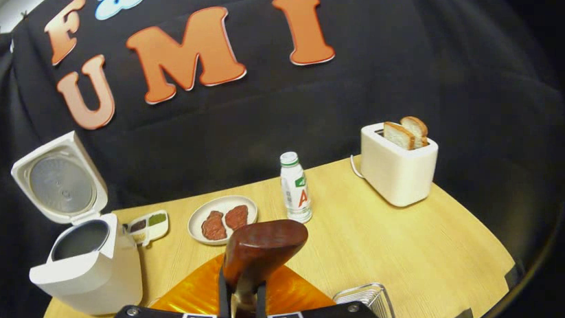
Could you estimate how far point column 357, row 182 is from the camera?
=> Approximately 634 mm
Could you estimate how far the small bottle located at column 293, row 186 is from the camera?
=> Approximately 471 mm
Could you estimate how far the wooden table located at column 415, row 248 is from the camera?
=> Approximately 356 mm
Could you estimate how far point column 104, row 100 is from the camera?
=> Approximately 577 mm
